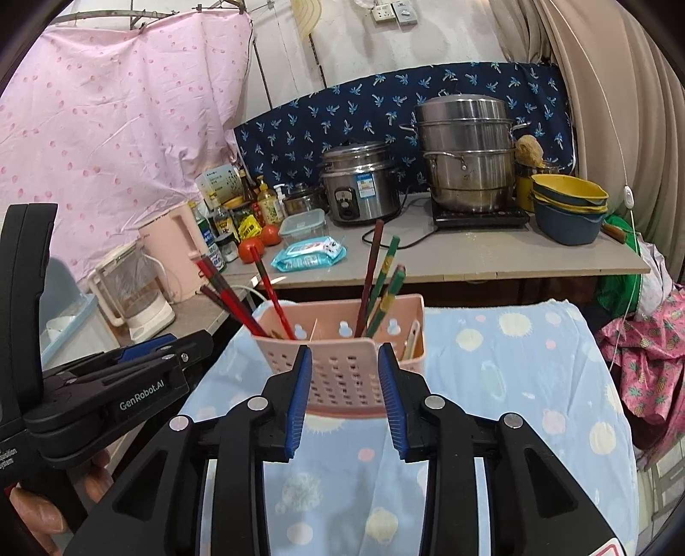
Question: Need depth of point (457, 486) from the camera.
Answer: 4.5 centimetres from the camera.

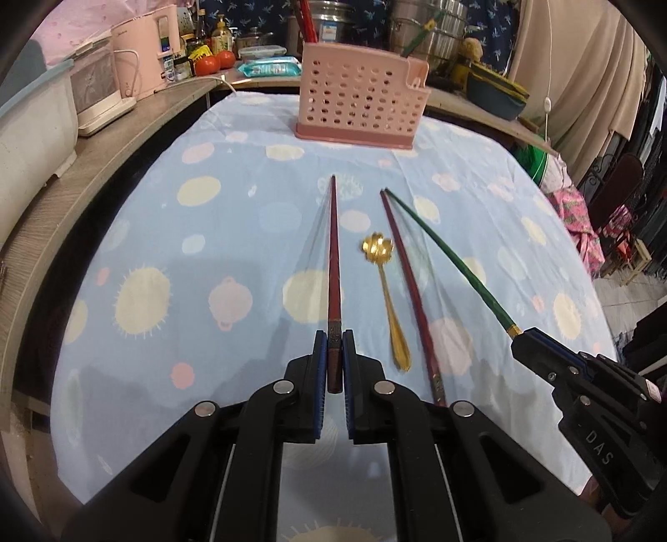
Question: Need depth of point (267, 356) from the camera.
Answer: 16.3 centimetres from the camera.

